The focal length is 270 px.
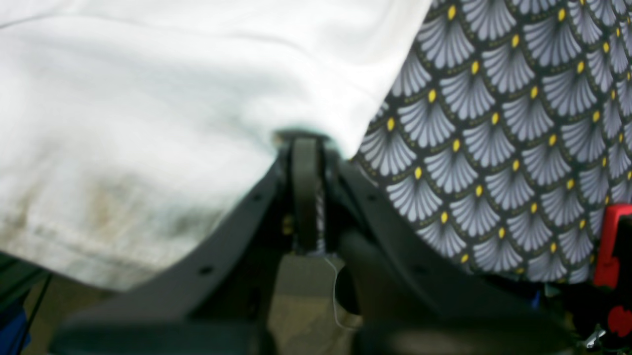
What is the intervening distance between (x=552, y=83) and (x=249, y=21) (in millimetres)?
158

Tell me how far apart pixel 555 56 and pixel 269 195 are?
16.6cm

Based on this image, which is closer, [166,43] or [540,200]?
[166,43]

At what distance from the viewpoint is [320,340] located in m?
1.011

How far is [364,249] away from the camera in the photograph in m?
0.074

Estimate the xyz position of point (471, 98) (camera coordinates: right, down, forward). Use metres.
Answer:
(0.081, -0.041, 0.141)

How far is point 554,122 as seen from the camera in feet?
0.486

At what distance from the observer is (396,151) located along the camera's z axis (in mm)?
138

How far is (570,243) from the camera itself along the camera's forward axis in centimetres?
16.4

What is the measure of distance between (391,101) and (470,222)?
0.269 ft

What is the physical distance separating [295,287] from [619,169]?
0.928 m

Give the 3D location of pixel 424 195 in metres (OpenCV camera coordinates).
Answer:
(0.058, 0.009, 0.144)

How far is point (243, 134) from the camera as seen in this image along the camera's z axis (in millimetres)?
115

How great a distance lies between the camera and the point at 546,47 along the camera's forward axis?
0.457ft

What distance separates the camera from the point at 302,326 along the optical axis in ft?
3.245

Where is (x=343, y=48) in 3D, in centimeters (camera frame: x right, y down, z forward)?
(1.2, -5.6, 11.7)

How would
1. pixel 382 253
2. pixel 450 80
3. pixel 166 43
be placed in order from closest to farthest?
pixel 382 253 → pixel 166 43 → pixel 450 80

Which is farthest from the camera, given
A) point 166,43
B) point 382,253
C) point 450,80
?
point 450,80

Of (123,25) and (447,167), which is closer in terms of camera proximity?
(123,25)

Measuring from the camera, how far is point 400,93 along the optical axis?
0.134 m

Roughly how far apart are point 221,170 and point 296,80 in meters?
0.049
